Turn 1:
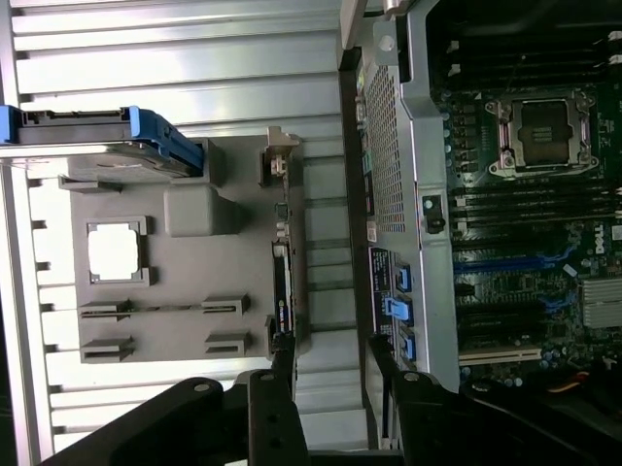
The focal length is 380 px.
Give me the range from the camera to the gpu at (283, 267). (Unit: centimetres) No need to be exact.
28 cm

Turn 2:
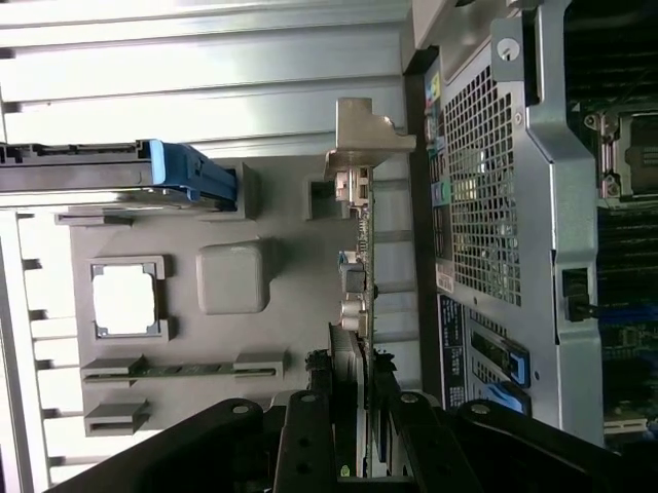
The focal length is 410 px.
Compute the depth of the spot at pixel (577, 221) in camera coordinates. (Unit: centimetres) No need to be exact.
15 cm

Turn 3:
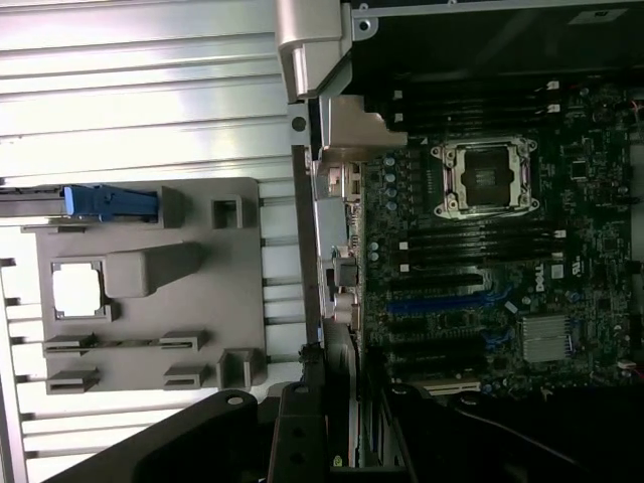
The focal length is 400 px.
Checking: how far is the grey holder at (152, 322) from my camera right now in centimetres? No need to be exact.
39 cm

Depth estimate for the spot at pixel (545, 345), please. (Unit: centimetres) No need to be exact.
38 cm

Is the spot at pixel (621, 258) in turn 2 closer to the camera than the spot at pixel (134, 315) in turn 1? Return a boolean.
True

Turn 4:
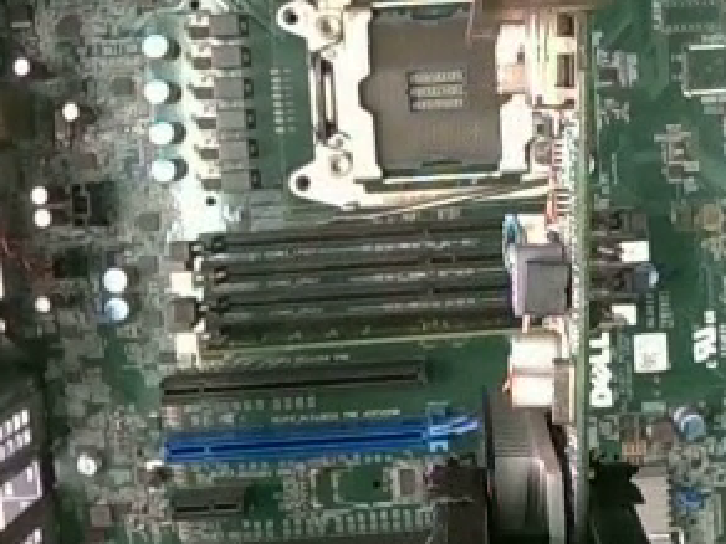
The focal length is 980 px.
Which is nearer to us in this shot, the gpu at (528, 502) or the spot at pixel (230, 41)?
The gpu at (528, 502)

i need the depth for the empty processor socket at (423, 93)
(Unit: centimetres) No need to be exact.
33 cm

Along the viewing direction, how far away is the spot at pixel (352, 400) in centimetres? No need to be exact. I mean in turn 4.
34 cm

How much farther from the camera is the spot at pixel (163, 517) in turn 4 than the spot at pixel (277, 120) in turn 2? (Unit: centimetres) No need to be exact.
5 cm

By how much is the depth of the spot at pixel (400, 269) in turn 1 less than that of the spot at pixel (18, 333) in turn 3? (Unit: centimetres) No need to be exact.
17 cm

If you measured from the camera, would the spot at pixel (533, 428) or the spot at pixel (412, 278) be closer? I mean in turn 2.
The spot at pixel (533, 428)

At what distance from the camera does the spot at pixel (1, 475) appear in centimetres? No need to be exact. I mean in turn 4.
32 cm

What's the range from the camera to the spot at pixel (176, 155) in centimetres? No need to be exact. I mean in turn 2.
15 cm

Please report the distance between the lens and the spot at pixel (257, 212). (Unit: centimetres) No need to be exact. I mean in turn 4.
34 cm

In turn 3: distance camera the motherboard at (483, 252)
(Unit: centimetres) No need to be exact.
38 cm

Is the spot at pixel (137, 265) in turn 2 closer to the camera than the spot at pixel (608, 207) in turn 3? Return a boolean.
True

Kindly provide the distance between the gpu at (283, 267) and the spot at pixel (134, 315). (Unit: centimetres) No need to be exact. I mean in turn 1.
17 cm

